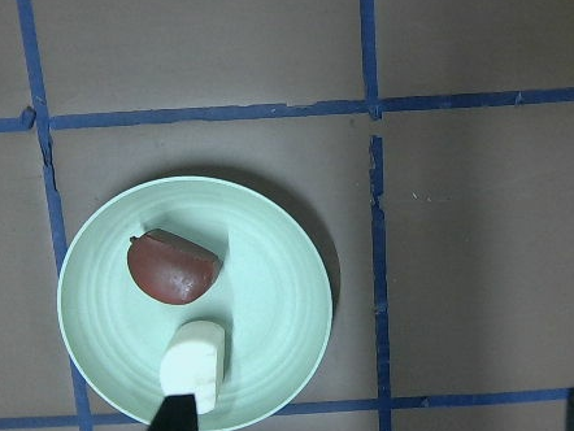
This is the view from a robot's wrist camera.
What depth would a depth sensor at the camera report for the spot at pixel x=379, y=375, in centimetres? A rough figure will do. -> 48
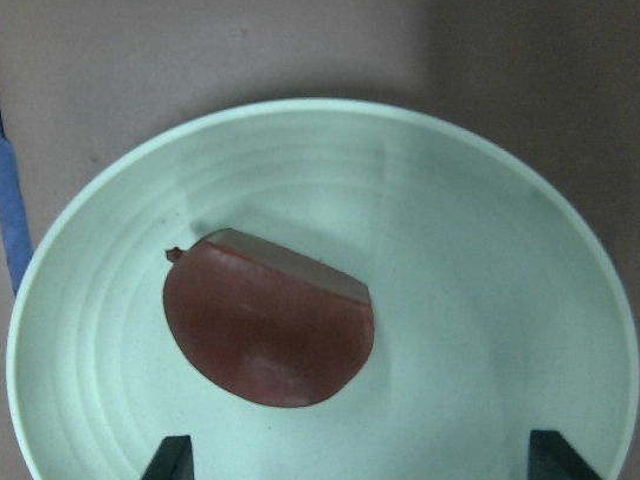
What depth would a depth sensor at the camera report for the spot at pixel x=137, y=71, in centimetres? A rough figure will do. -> 17
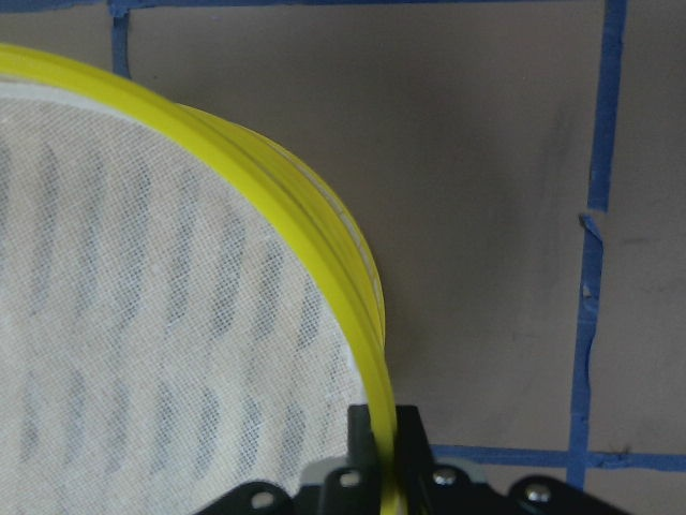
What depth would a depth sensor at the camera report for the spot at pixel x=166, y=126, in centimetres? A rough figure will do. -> 12
